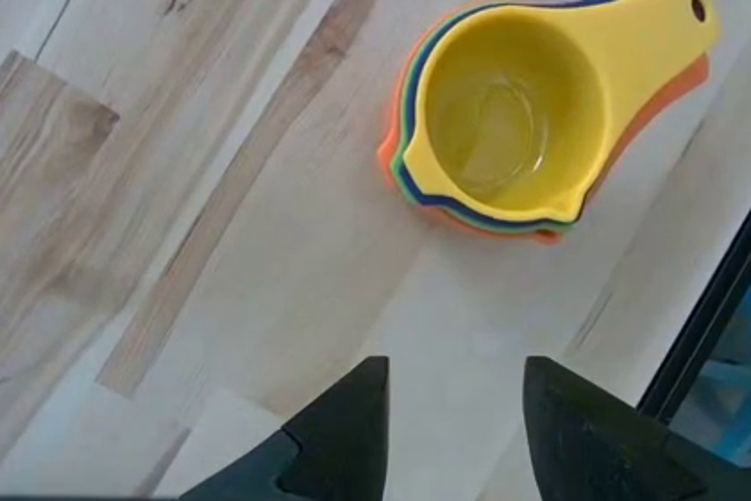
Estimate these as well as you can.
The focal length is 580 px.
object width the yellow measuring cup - 0.067m
